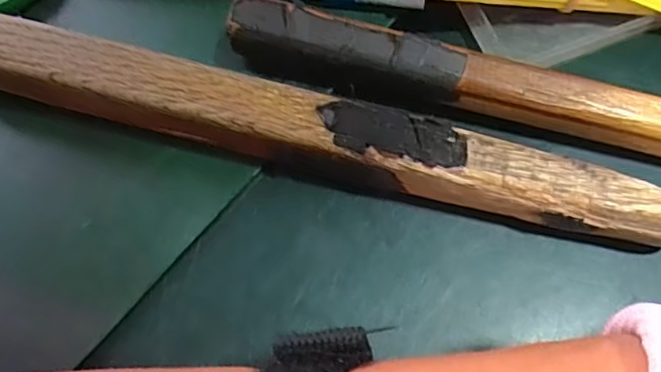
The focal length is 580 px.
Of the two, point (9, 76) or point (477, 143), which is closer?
point (477, 143)

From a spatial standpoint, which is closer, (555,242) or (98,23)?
(555,242)

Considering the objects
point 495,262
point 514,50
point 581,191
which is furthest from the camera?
point 514,50

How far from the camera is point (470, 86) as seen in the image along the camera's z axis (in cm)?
20.7

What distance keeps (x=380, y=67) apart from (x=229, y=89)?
5.5 centimetres

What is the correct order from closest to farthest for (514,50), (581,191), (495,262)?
(581,191) → (495,262) → (514,50)

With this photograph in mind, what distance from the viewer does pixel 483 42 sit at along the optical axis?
236 millimetres

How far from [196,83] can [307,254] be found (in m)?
0.07

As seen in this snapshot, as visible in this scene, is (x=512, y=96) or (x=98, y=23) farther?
(x=98, y=23)

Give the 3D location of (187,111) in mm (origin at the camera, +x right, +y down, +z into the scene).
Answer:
(-48, -25, 200)

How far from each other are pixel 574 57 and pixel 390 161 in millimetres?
103

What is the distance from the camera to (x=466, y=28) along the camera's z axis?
0.24 m

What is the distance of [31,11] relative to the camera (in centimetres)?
25.3

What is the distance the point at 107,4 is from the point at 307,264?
153mm

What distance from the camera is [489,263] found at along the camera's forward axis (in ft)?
0.68

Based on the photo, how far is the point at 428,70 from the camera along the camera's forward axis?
0.685ft

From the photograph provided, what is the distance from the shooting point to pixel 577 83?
0.21 meters

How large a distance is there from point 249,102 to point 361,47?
0.152 feet

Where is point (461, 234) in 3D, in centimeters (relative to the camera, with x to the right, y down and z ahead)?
(4.9, 1.8, 21.1)

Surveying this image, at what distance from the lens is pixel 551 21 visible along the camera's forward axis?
9.42 inches

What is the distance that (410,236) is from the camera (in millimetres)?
211

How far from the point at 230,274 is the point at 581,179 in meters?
0.13

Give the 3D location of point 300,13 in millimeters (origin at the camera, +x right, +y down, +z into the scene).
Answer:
(-11, -64, 215)
